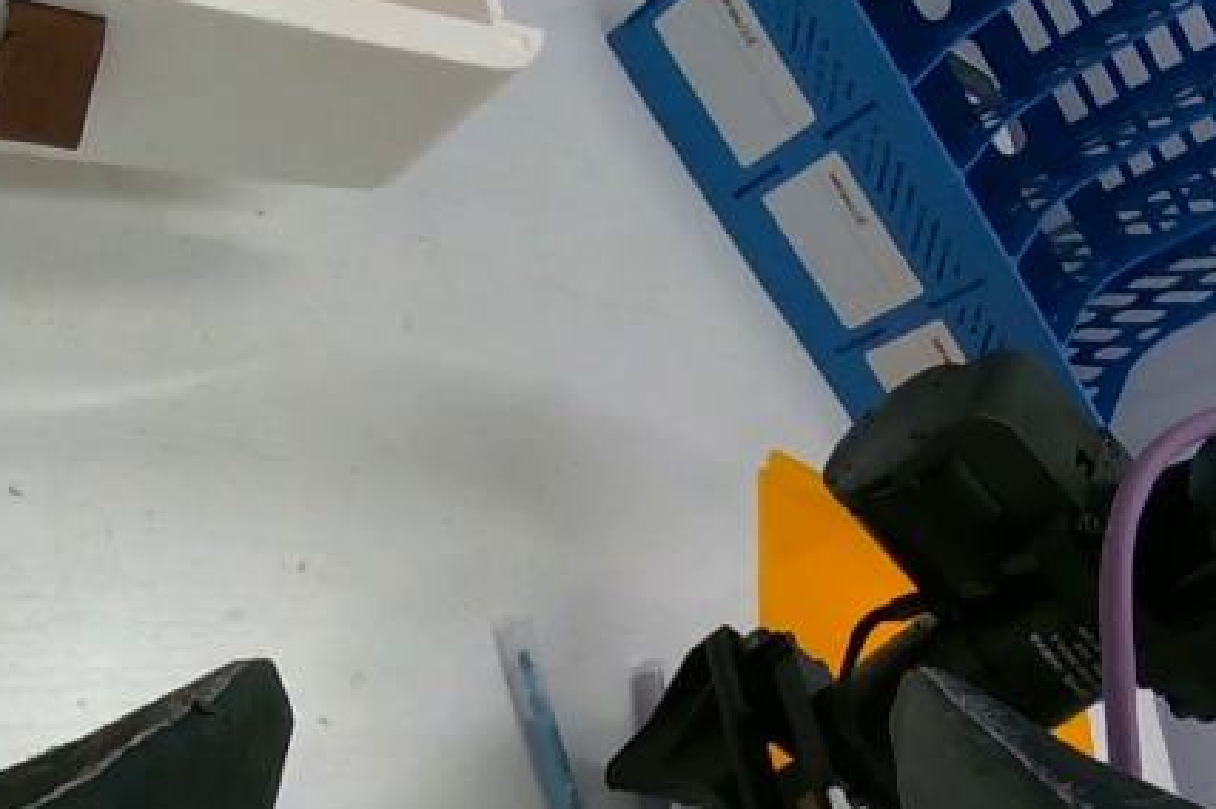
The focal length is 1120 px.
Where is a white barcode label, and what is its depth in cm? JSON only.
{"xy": [713, 32], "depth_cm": 55.7}
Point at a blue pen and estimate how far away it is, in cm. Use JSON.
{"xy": [516, 650], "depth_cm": 44.9}
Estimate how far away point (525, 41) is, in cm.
32.2
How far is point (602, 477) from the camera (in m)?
0.507
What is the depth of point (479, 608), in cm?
44.2
